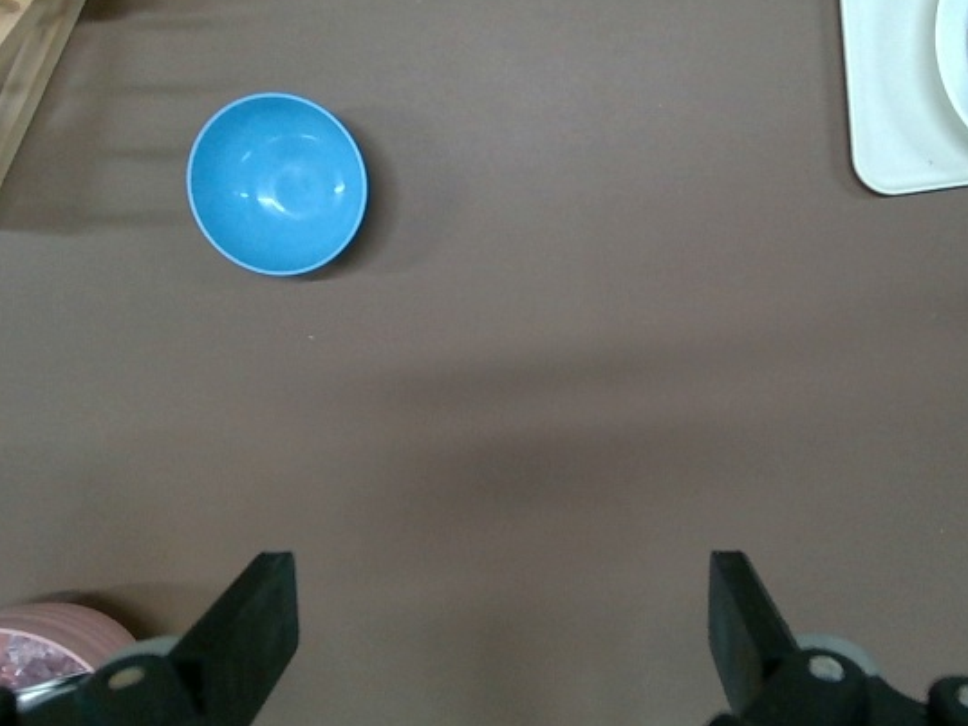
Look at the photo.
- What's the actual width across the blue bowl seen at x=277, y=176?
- 13.1 cm
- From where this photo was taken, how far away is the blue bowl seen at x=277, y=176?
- 56.1 cm
